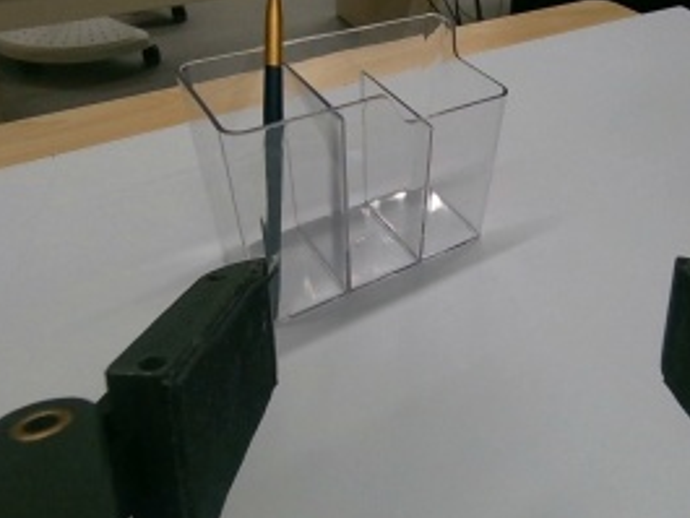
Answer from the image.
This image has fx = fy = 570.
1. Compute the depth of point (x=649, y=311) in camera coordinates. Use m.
I'd say 0.259m.
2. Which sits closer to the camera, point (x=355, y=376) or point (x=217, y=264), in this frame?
Point (x=355, y=376) is the nearer one.
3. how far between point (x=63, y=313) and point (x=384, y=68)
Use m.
About 0.186m apart.
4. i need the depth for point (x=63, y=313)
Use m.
It's about 0.273m away.
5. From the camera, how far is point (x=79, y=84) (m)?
1.707m.
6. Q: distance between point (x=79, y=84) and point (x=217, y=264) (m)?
Roughly 1.649m in a straight line.
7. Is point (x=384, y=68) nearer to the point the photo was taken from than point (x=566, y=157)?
yes
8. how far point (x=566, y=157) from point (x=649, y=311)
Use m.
approx 0.134m
